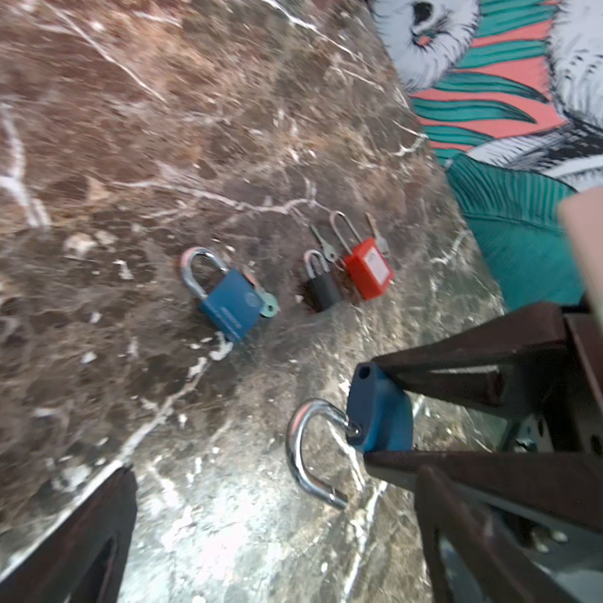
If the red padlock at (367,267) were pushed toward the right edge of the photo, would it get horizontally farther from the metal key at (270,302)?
Yes
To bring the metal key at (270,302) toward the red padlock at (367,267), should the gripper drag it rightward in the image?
Yes
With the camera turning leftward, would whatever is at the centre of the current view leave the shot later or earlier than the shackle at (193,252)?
Earlier
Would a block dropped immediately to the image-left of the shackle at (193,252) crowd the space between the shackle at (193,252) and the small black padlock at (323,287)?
No
